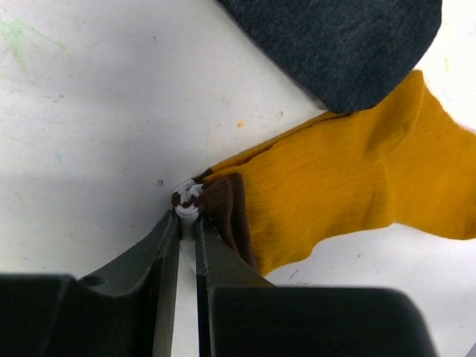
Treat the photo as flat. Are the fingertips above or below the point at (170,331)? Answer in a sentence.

In the photo, the fingertips are above the point at (170,331).

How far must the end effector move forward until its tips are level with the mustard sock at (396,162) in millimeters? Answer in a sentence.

For the fingertips to be even with the mustard sock at (396,162), the arm must advance 58 mm.

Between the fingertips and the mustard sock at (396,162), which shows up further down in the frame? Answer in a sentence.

In the frame, the fingertips appear further down.

